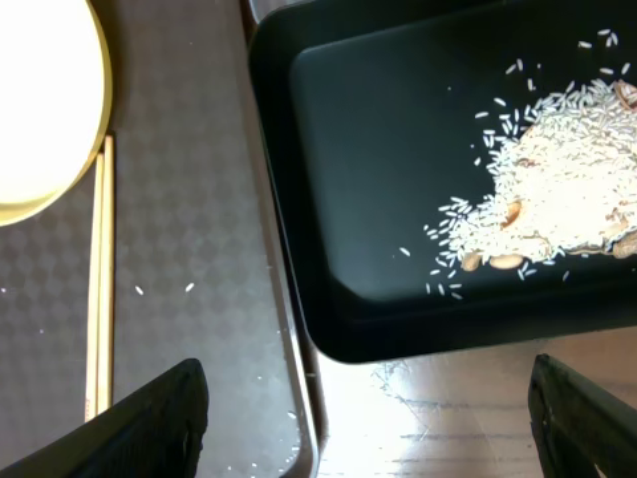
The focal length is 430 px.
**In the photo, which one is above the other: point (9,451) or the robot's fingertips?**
the robot's fingertips

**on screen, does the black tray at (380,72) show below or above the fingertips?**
above

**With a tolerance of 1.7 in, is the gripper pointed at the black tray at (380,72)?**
no

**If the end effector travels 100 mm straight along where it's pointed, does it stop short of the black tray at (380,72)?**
yes

